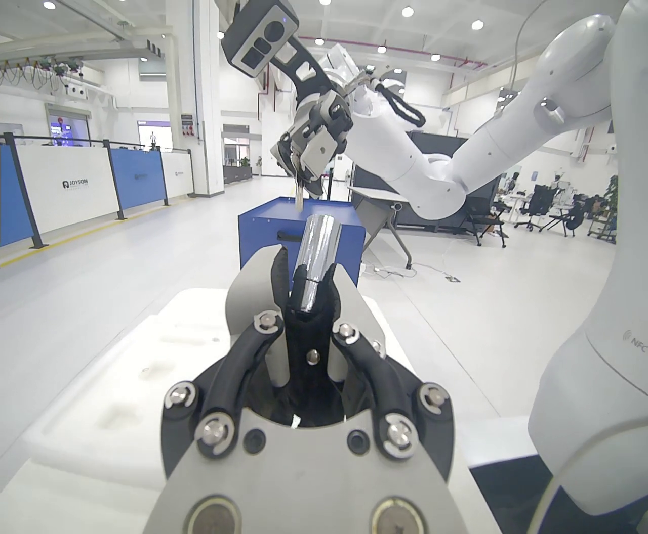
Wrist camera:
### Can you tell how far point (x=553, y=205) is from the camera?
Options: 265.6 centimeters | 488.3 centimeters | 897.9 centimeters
488.3 centimeters

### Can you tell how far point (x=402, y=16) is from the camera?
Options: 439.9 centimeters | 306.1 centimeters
439.9 centimeters

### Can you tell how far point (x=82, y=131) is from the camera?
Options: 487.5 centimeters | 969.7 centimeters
487.5 centimeters

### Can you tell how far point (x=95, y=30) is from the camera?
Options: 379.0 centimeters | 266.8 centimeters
379.0 centimeters

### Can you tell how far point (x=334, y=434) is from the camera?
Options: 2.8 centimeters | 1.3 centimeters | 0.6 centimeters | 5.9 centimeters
5.9 centimeters

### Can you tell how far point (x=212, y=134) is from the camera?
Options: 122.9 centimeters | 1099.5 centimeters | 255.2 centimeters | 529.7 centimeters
529.7 centimeters

